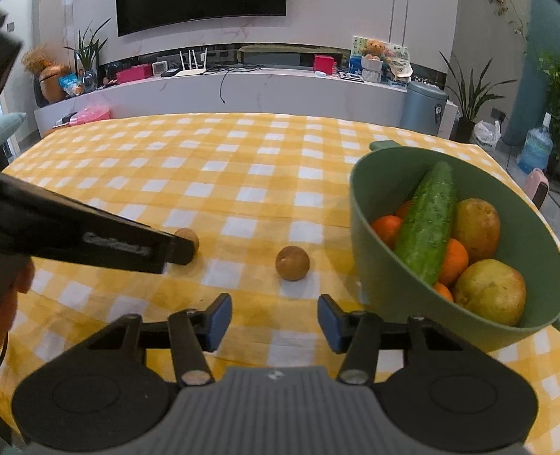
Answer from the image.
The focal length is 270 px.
Query: I need the actual distance from point [214, 135] to point [266, 51], not the on-screen one. Answer in a sentence.
Result: As the crow flies, point [214, 135] to point [266, 51] is 157.2 centimetres.
Query: Along the viewing direction, how far away is point [88, 230]? Answer in a sentence.
Result: Point [88, 230] has a depth from the camera of 7.8 centimetres.
Query: Between point [88, 230] and point [156, 357], how far is it? Answer in a sentence.
Result: Measured in 3D, the distance from point [156, 357] to point [88, 230] is 11.2 centimetres.
Query: Estimate how far from the lens point [156, 357] is. Answer in a sentence.
Result: From the lens, point [156, 357] is about 15.0 centimetres away.
Query: Say the depth of point [221, 371]. Answer in a sentence.
Result: The camera is separated from point [221, 371] by 15.2 centimetres.
Query: depth of point [479, 245]
Answer in a sentence.
Result: Seen from the camera, point [479, 245] lies at a depth of 18.4 centimetres.
Query: depth from camera for point [214, 135]
Answer in a sentence.
Result: In camera coordinates, point [214, 135] has a depth of 41.8 centimetres.
Query: What's the depth of point [356, 51] in this frame? Answer in a sentence.
Result: Point [356, 51] appears at a camera distance of 147.0 centimetres.
